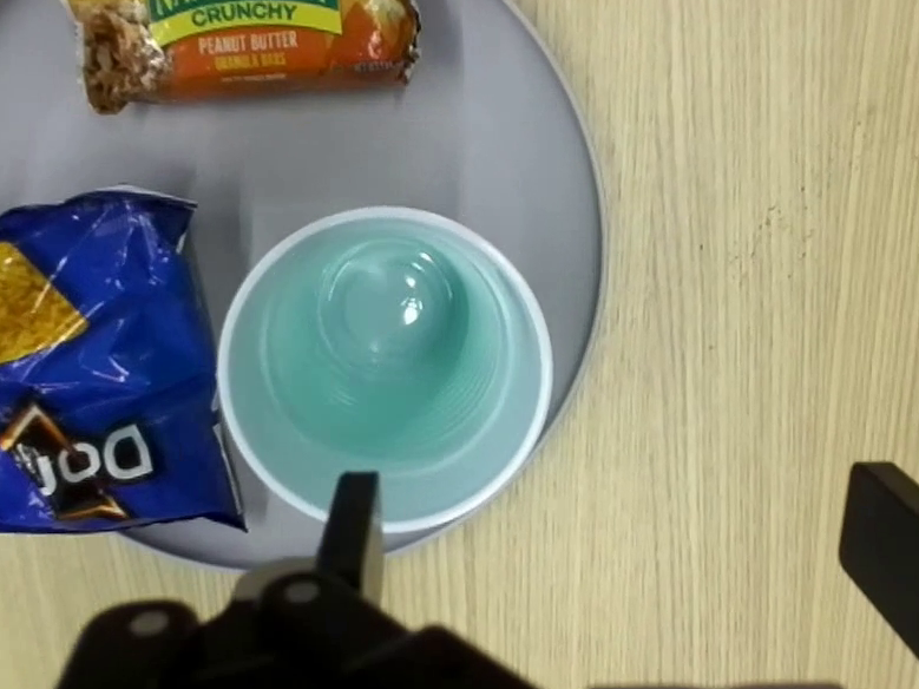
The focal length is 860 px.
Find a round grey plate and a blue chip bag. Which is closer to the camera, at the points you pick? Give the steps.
Round grey plate: at (461, 146), depth ≈ 33.8 cm
Blue chip bag: at (47, 321), depth ≈ 30.4 cm
Comparison: 30.4 < 33.8
Closer: blue chip bag
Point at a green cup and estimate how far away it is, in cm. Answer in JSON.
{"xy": [382, 347], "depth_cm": 35.5}
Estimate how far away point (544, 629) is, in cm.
39.6
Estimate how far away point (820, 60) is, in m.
0.34
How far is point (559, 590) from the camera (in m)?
0.39
